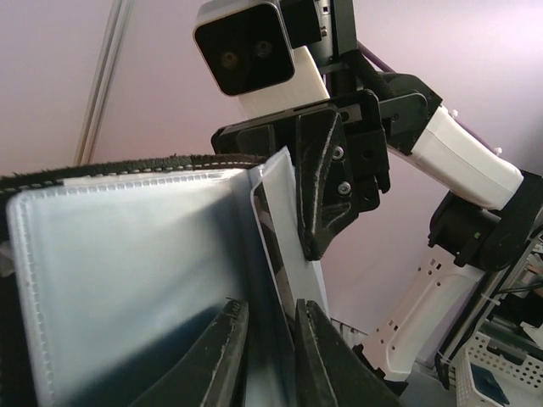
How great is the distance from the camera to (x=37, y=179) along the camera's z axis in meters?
0.06

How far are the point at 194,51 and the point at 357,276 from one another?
650 millimetres

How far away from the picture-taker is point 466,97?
66.6 cm

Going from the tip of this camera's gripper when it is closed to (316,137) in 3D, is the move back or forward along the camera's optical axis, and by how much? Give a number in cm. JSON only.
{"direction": "forward", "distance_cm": 6.4}

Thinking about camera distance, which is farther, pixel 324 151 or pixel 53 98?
pixel 53 98

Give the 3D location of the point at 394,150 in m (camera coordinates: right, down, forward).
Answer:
(0.116, -0.047, 0.306)

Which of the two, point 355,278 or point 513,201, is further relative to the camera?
point 355,278

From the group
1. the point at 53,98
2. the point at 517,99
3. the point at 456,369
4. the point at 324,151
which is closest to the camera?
the point at 324,151

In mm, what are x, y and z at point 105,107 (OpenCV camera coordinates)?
(-403, -232, 815)

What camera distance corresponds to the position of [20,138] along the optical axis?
2.178 ft

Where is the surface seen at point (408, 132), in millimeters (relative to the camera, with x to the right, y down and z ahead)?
(123, -60, 290)

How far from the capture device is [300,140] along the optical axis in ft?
0.53

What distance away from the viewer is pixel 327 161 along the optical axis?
154 mm

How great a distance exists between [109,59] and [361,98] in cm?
77.5

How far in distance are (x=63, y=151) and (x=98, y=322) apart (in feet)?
2.84

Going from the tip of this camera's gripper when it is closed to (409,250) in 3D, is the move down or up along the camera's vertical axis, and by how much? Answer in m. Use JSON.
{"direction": "down", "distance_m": 0.081}

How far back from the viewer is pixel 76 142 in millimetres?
815

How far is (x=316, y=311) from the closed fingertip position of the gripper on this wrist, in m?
0.02

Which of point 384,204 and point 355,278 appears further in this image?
point 355,278

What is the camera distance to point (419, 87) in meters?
0.28

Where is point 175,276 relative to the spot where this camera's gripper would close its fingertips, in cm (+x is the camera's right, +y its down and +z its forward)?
(-2.2, -1.6, -1.8)

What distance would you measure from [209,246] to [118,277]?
2.5cm

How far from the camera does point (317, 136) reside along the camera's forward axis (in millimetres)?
159

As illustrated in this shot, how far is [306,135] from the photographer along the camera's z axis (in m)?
0.16

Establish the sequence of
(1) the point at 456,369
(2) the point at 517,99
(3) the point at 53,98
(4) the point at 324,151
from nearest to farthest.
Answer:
(4) the point at 324,151 → (2) the point at 517,99 → (3) the point at 53,98 → (1) the point at 456,369

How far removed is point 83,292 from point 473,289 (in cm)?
87.1

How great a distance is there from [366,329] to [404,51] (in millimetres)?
645
